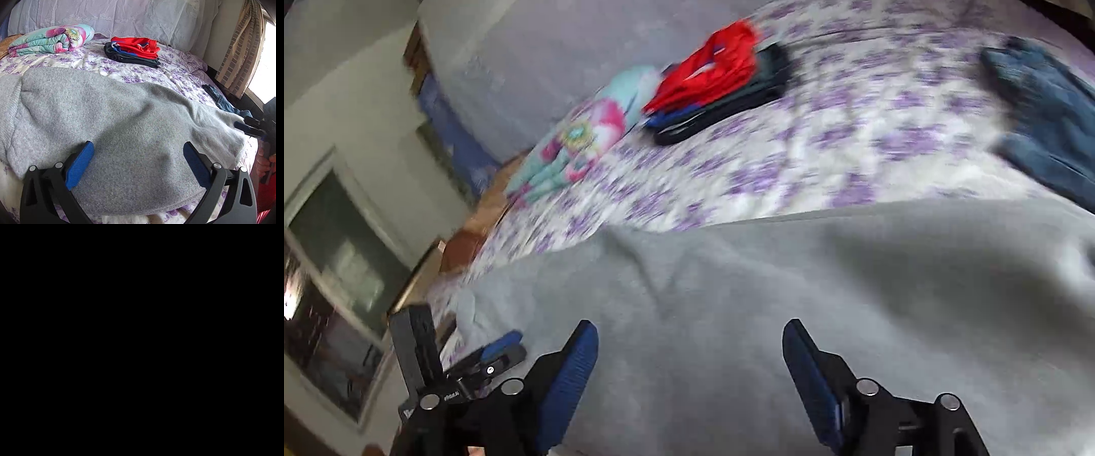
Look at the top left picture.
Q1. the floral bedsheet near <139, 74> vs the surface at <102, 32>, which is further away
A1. the surface at <102, 32>

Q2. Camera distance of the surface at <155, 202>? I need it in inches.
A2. approximately 3.0 in

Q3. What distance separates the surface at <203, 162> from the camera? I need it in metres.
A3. approximately 0.069 m

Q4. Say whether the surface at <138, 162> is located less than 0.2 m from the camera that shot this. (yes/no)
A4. yes

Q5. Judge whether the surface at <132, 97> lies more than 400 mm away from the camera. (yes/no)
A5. no

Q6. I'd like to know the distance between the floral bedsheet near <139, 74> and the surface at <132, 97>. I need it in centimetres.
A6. approximately 20.4 cm

